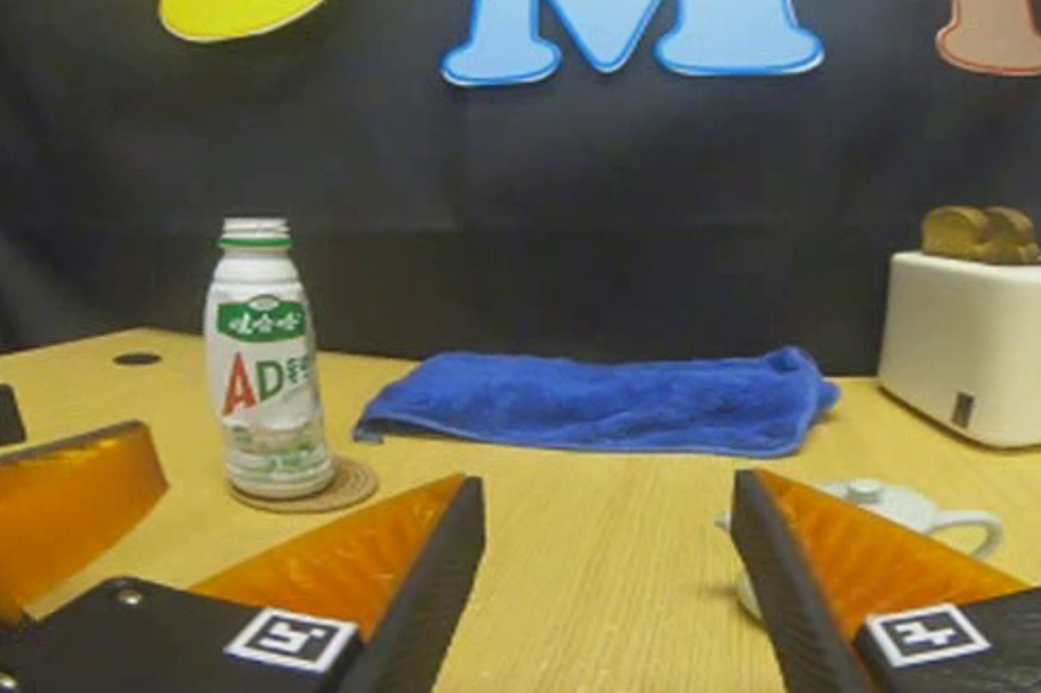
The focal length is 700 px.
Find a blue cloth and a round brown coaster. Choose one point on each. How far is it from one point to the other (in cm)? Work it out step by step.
Blue cloth: at (509, 399), depth ≈ 50.0 cm
Round brown coaster: at (350, 484), depth ≈ 38.8 cm
Offset in the image plane ≈ 9.9 cm
Depth offset = 50.0 − 38.8 = 11.2 cm
Straight-line distance = √(offset in the image plane² + depth offset²) = √(9.9² + 11.2²) = 14.9 cm
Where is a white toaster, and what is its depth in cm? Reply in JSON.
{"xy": [999, 331], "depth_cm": 38.9}
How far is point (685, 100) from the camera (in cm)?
60.5
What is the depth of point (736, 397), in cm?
49.1
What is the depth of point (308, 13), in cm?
66.6
